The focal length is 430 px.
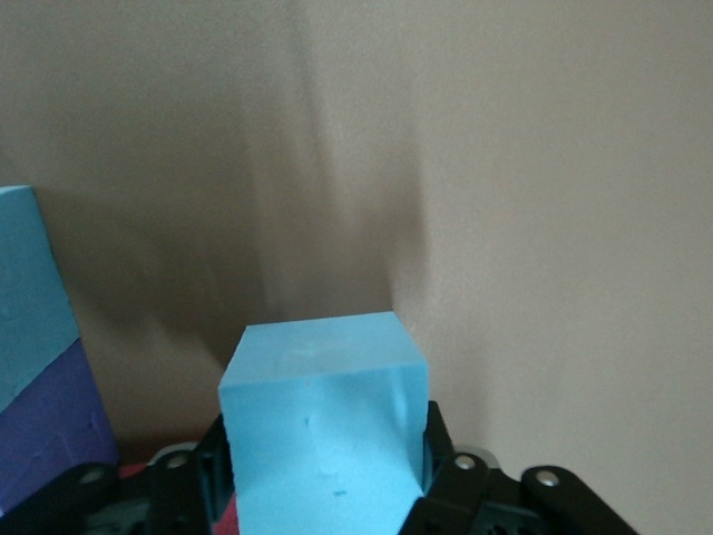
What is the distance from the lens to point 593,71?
15.9 centimetres

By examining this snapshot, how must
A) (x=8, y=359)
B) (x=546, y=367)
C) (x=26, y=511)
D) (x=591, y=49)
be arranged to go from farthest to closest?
(x=546, y=367) > (x=591, y=49) > (x=8, y=359) > (x=26, y=511)

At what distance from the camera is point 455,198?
168mm

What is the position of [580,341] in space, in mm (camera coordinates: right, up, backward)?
(101, -32, -196)

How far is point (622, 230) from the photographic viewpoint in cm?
18.1

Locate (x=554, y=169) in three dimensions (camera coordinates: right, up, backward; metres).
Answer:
(0.077, 0.040, -0.169)

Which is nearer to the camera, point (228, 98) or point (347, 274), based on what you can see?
point (228, 98)

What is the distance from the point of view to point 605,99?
0.163m

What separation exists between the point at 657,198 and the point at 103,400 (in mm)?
246

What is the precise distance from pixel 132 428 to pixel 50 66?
14.1cm

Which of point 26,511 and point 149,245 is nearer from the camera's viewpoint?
point 26,511

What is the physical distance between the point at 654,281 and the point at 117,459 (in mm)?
249

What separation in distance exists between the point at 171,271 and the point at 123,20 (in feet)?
0.278

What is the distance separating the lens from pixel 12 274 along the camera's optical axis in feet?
0.443

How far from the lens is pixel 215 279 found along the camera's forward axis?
16.7 cm

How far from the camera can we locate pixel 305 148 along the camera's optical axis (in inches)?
6.13

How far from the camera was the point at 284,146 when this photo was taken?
0.155m

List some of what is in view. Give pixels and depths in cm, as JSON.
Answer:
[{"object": "light blue cube", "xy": [324, 446], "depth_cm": 13.0}]
